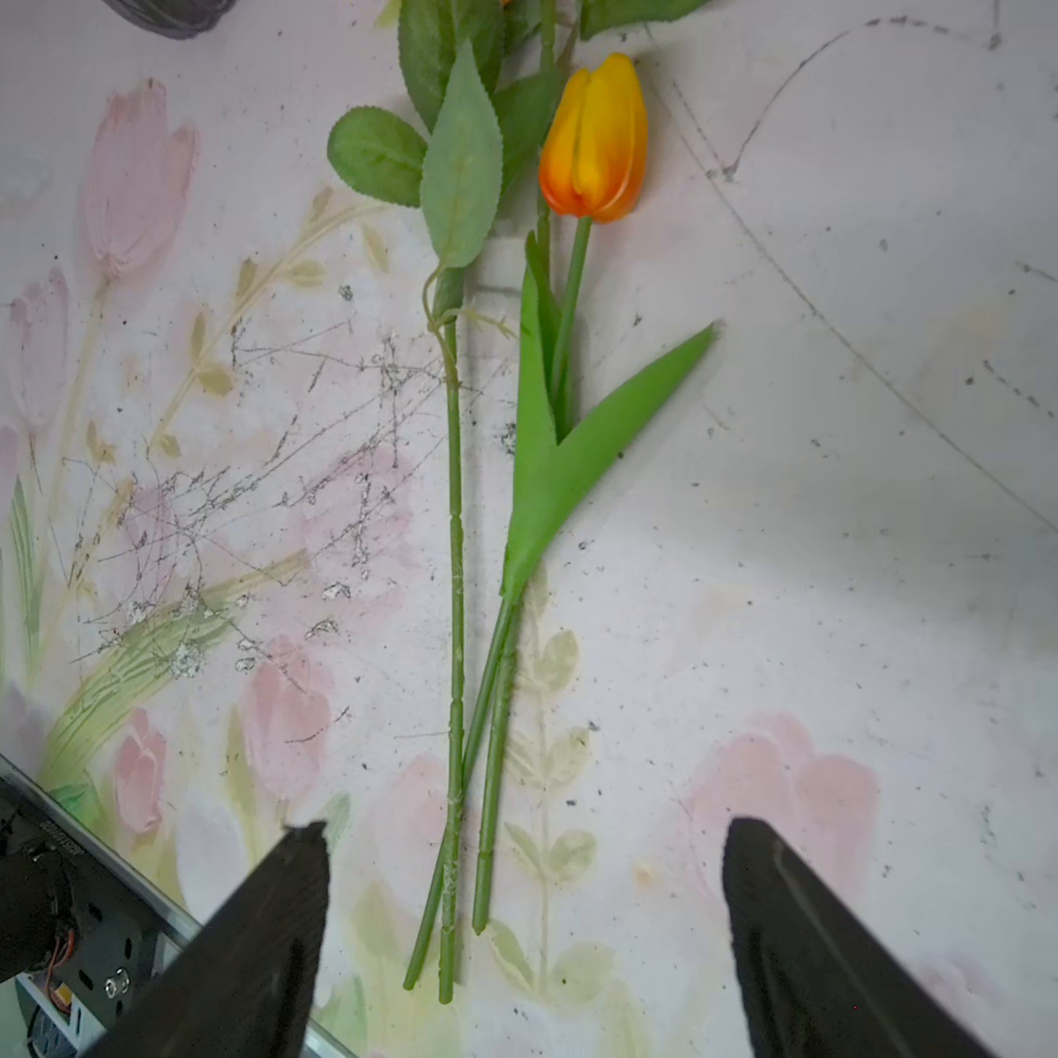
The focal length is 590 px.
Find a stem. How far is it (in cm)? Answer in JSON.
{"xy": [507, 666], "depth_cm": 22.9}
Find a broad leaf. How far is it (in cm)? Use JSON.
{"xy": [378, 148], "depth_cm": 22.9}
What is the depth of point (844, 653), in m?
0.18
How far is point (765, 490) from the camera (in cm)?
19.1
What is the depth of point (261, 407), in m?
0.30
